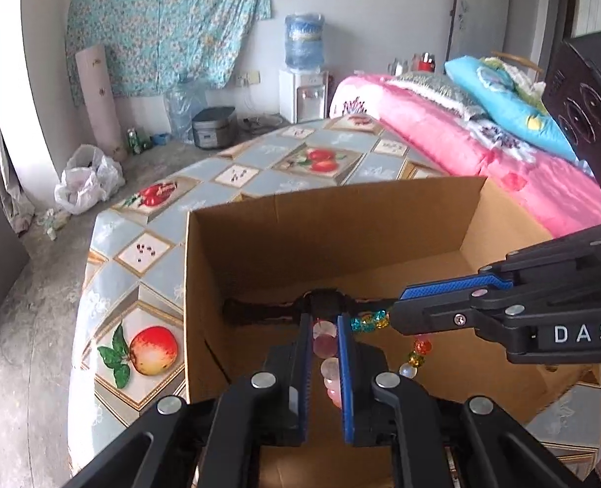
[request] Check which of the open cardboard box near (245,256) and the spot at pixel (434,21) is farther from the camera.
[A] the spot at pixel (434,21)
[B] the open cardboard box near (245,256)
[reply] A
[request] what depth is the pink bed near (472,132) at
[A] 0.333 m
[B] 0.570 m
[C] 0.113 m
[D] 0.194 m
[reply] B
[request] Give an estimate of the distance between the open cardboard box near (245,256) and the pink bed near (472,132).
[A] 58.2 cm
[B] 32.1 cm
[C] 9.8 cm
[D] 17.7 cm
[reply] A
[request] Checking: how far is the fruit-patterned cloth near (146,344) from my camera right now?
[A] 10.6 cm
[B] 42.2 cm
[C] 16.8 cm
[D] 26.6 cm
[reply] D
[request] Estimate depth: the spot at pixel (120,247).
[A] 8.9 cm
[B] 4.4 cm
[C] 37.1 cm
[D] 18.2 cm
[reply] C
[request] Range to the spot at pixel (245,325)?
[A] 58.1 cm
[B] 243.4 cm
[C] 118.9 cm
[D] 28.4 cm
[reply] D
